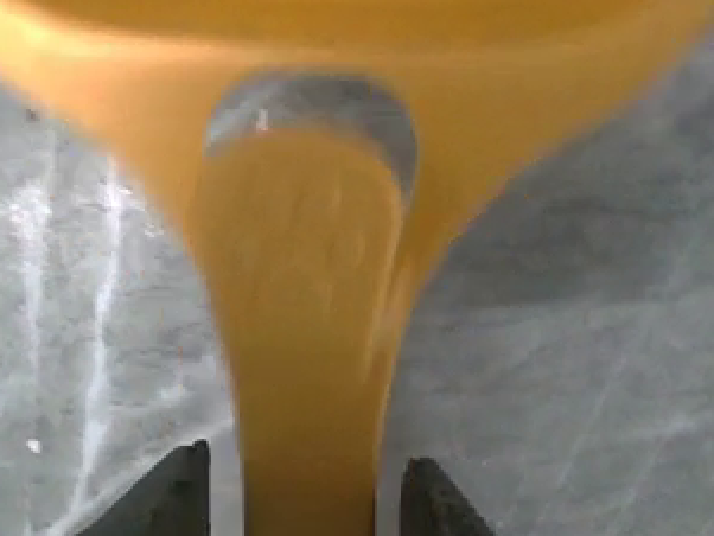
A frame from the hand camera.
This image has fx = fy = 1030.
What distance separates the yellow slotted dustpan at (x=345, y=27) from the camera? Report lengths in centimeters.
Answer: I'd estimate 13.4 centimeters.
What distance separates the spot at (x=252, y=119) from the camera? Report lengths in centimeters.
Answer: I'd estimate 12.6 centimeters.
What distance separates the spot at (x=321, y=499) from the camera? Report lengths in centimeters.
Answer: I'd estimate 14.1 centimeters.
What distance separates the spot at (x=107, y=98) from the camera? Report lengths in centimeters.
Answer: I'd estimate 13.2 centimeters.
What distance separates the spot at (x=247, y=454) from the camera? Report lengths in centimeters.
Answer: I'd estimate 13.9 centimeters.
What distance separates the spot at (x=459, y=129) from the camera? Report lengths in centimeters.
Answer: I'd estimate 13.2 centimeters.
